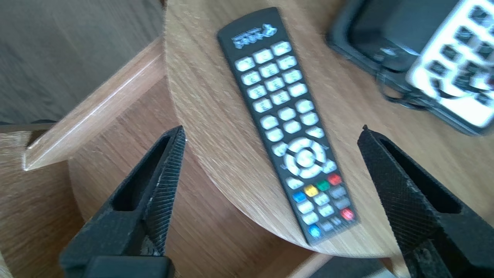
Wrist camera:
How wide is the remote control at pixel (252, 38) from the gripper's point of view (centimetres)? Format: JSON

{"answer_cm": 4.8}

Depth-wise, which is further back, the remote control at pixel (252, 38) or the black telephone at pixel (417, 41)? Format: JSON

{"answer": "remote control"}

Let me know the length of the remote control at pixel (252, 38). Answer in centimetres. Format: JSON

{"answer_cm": 18.7}

